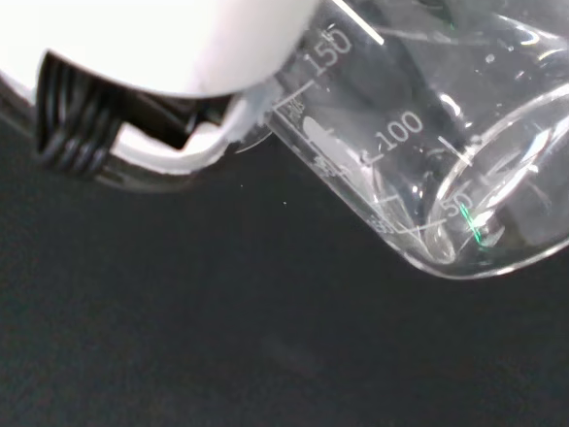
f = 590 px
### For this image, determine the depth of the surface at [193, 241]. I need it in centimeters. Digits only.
24.5

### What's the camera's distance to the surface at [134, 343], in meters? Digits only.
0.237

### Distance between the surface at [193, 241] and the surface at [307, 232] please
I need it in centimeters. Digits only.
4.7

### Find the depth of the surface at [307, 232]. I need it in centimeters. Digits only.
24.0

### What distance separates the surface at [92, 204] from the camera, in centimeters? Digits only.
25.4

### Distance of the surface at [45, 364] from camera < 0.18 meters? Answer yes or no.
no

